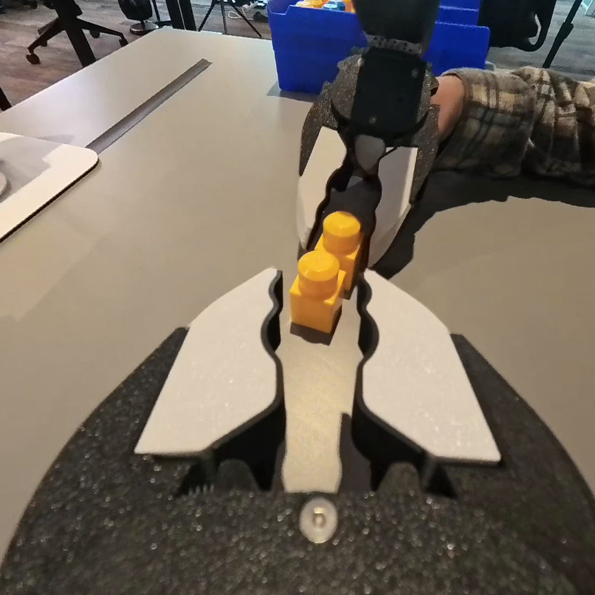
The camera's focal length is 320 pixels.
distance camera to the point at <503, 8>: 145 centimeters
the point at <3, 496> camera range: 19 centimeters
distance camera to the point at <359, 460>: 19 centimeters
additional distance the point at <236, 75> beyond the point at <377, 78>: 30 centimeters
